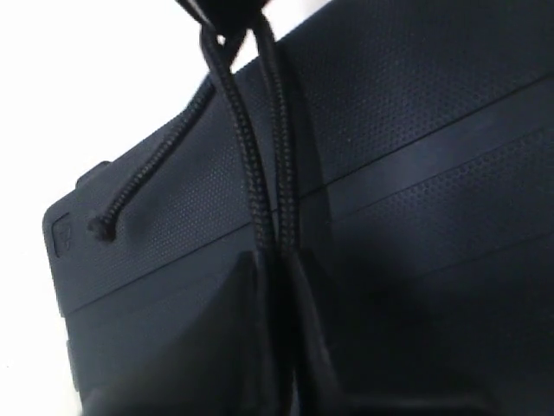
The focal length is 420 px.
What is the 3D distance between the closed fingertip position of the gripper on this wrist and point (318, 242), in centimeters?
3.2

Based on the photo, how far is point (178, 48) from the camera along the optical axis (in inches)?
10.74

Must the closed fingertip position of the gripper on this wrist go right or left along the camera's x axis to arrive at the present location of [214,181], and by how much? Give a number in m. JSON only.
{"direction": "left", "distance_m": 0.026}

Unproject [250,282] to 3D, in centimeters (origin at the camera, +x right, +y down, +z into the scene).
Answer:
(-0.6, 2.1, 9.6)

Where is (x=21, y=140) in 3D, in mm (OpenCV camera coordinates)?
(-216, -41, 366)

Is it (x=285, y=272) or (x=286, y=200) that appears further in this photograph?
(x=286, y=200)

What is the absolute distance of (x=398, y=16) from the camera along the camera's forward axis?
136mm

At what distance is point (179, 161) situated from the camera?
0.181 m

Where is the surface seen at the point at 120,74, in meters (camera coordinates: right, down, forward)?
(-0.109, -0.080, 0.302)

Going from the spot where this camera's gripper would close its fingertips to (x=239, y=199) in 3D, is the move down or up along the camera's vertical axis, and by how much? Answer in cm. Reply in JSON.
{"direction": "up", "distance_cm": 2.8}

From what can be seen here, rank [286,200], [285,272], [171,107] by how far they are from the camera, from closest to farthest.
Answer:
1. [285,272]
2. [286,200]
3. [171,107]

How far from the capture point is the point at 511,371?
115mm

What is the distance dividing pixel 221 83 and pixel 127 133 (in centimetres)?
18.2

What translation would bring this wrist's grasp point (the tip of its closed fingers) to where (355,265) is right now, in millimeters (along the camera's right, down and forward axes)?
(24, -7, 19)

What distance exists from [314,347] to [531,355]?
77 mm

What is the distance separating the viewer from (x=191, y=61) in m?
0.267

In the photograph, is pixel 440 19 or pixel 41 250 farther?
pixel 41 250

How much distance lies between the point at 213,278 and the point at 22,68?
1.032 feet

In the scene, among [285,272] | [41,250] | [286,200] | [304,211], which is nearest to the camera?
[285,272]

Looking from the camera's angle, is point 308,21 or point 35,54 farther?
point 35,54

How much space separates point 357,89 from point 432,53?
0.025 metres

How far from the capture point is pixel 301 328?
0.247ft

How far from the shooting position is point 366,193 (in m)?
0.138

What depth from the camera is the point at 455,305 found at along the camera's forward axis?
0.123 meters

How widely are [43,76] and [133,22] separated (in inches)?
4.36

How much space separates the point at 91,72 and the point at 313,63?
231mm

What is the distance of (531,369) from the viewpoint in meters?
0.113
